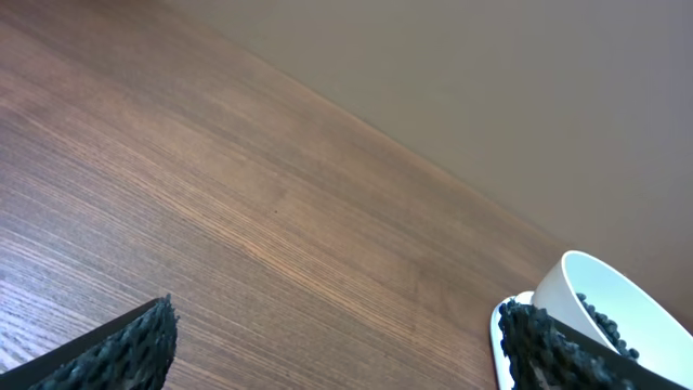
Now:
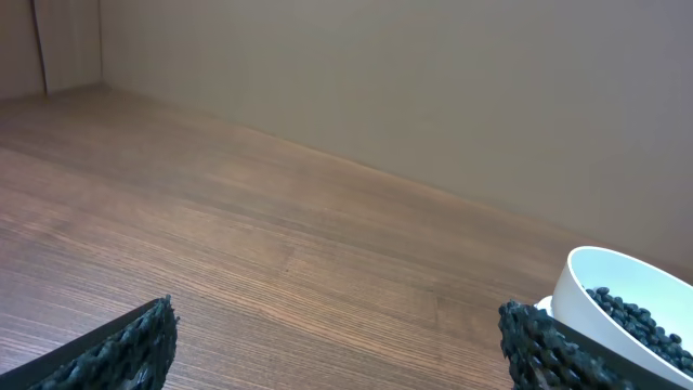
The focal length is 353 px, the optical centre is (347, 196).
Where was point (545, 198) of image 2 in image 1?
[537, 198]
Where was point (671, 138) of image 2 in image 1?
[675, 166]
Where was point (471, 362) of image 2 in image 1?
[442, 338]
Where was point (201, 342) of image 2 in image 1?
[176, 266]
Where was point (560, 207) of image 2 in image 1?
[549, 210]
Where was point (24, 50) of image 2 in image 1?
out of view
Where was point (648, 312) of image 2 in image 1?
[615, 324]
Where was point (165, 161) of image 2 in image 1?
[162, 69]
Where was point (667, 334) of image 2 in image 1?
[627, 348]
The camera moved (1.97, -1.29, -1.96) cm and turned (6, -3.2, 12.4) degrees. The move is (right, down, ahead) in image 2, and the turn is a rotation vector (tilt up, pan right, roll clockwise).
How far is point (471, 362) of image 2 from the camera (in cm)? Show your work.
Match in image 1: (442, 338)
Lens distortion: small
Corrected for the turn = (442, 338) rotated by (-6, 3.2, -12.4) degrees = (503, 358)
Disparity in x = 503 − 471 = 32 px
Pixels from centre = 503 − 347 = 156 px
Depth = (focal length × move right − pixels from centre × move ahead) / disparity = (353 × 1.97 − 156 × (-1.96)) / 32 = (695.41 − (-305.76)) / 32 = 1001.17 / 32 = 31.3 cm
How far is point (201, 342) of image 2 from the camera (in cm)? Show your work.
Match in image 1: (176, 266)
Lens distortion: small
Corrected for the turn = (176, 266) rotated by (-6, 3.2, -12.4) degrees = (218, 337)
Disparity in x = 218 − 201 = 17 px
Pixels from centre = 218 − 347 = -129 px
Depth = (focal length × move right − pixels from centre × move ahead) / disparity = (353 × 1.97 − (-129) × (-1.96)) / 17 = (695.41 − 252.84) / 17 = 442.57 / 17 = 26.0 cm
